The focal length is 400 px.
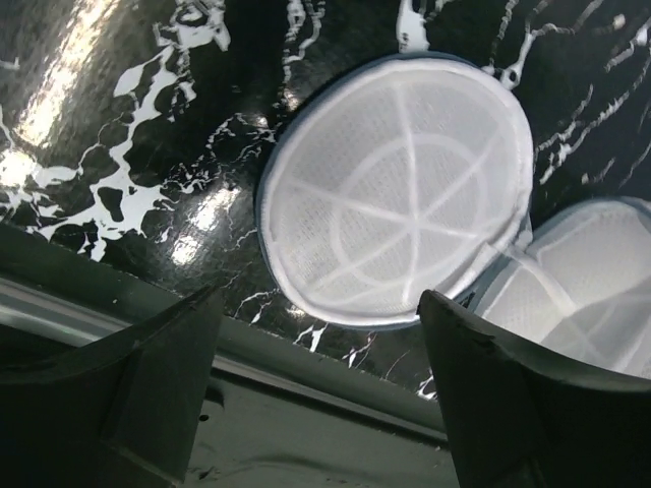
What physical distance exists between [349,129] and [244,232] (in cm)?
7.4

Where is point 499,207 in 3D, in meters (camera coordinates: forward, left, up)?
(0.228, -0.100, 0.023)

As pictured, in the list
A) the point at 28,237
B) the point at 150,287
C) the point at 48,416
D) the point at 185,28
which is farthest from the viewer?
the point at 150,287

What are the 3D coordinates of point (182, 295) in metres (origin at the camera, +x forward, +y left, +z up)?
(0.214, 0.078, -0.026)

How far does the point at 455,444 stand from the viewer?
10.9 centimetres

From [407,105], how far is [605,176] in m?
0.166

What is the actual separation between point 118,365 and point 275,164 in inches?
4.93

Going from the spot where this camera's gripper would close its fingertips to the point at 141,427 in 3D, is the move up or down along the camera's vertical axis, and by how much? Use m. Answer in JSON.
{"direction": "down", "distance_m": 0.020}

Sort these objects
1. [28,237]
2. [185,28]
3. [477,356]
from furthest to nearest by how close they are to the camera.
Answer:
[28,237]
[185,28]
[477,356]

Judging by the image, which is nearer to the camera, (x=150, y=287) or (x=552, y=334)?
(x=150, y=287)

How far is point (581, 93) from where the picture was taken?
226mm

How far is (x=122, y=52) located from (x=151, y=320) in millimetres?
114

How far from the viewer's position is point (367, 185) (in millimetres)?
198

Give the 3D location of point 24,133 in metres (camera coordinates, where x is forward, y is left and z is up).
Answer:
(0.159, 0.123, 0.046)

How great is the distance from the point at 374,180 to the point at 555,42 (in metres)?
0.123

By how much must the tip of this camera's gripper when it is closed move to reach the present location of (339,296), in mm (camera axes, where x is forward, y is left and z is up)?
(85, -9, -9)

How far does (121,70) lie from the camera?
15.9cm

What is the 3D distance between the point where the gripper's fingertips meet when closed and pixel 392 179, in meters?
0.080

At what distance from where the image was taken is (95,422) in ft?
0.226

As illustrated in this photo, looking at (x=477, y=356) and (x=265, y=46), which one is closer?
(x=477, y=356)

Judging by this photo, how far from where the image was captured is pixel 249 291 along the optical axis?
0.224 m

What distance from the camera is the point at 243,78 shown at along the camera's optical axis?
0.172 meters

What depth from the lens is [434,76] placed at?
0.622 feet

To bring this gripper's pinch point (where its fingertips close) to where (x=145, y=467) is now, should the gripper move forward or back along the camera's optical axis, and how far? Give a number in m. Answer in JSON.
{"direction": "back", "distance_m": 0.061}

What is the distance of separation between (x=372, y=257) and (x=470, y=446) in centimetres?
13.2

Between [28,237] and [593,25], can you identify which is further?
[593,25]

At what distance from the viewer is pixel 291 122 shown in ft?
0.612
